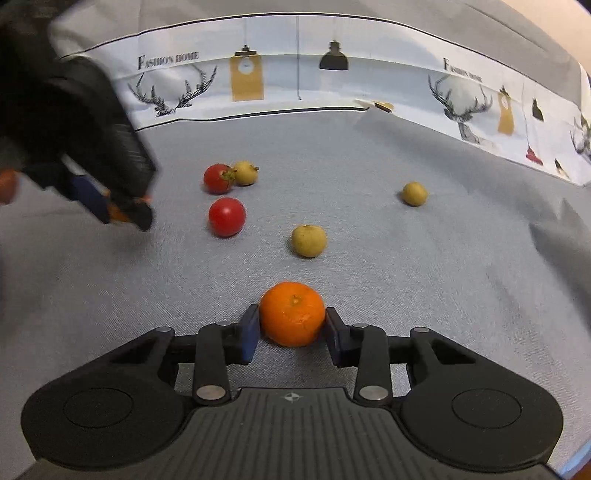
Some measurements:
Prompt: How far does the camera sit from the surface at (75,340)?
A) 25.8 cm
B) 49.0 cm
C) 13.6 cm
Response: C

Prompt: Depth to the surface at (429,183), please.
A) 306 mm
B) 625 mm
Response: A

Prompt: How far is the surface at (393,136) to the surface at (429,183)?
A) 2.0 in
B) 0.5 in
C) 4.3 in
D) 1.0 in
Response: C

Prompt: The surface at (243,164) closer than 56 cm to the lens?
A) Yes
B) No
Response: A

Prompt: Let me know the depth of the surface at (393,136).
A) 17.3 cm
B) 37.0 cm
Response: B

